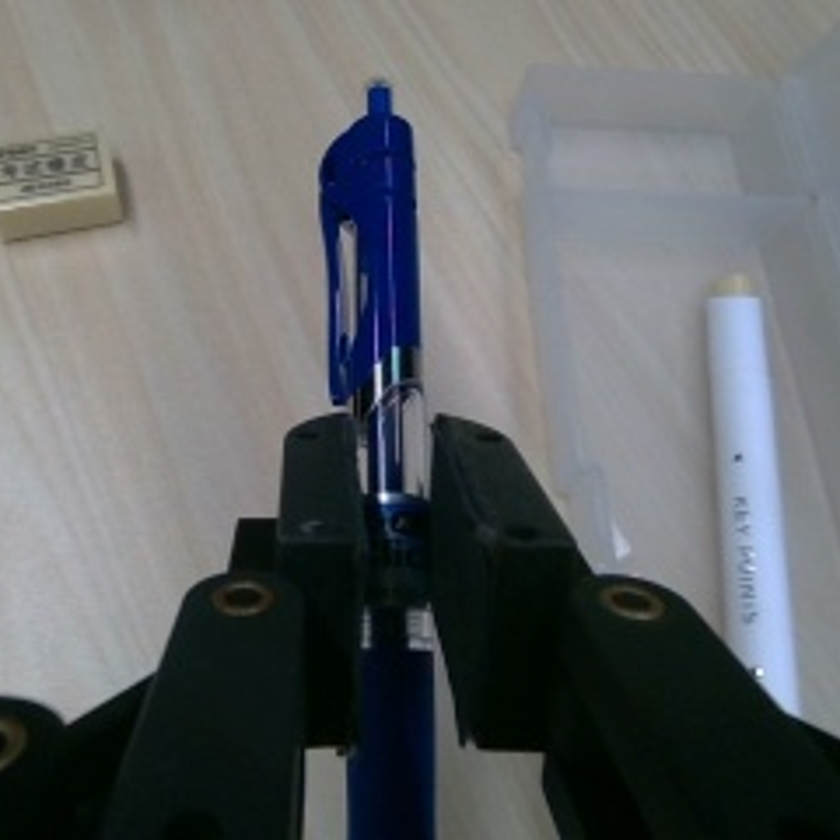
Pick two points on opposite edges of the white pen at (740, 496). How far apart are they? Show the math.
Real size ≈ 1.3 cm
Edges: (718, 499), (780, 493)
Size in pixels = √((780 - 718)² + (499 - 493)²) = 62 px
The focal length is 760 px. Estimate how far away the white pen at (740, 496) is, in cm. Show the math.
Depth = focal length · real size / size in pixels = 760 · 1.3 / 62 = 15.9 cm
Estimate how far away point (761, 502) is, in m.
0.167
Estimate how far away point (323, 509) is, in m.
0.076
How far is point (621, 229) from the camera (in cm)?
21.1
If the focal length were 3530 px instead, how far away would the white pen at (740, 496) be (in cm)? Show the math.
Depth = focal length · real size / size in pixels = 3530 · 1.3 / 62 = 74.0 cm
